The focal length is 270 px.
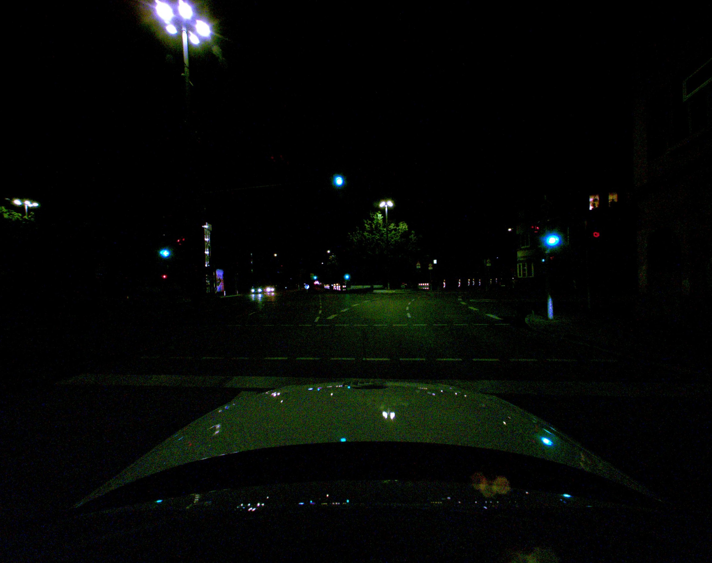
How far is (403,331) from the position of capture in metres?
8.15

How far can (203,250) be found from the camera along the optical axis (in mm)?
67070

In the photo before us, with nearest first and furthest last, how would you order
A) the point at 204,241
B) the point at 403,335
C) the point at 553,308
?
1. the point at 403,335
2. the point at 553,308
3. the point at 204,241

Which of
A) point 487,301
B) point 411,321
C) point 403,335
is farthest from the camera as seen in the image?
point 487,301

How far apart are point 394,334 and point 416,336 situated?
0.66m

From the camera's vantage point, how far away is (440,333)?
7742 mm

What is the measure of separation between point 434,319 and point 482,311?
367 centimetres

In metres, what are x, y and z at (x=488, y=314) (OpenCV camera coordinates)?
(5.41, 1.46, 11.32)

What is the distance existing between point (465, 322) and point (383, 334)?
363 centimetres

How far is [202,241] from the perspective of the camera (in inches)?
2599

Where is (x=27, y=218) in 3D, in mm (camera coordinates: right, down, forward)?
(-37117, -6730, 29644)

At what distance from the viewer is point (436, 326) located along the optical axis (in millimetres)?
8917

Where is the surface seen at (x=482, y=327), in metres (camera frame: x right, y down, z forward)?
(3.87, 1.49, 8.51)

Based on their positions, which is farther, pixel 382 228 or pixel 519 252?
pixel 382 228

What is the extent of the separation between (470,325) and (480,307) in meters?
5.69

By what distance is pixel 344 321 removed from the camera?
10.6 m

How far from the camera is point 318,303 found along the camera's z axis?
20084mm

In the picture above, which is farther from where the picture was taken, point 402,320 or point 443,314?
point 443,314

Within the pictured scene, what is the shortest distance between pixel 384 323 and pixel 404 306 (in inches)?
245

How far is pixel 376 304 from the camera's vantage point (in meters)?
18.1

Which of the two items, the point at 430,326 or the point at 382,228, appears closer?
the point at 430,326

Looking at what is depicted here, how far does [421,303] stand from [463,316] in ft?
21.0

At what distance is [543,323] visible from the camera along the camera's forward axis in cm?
879
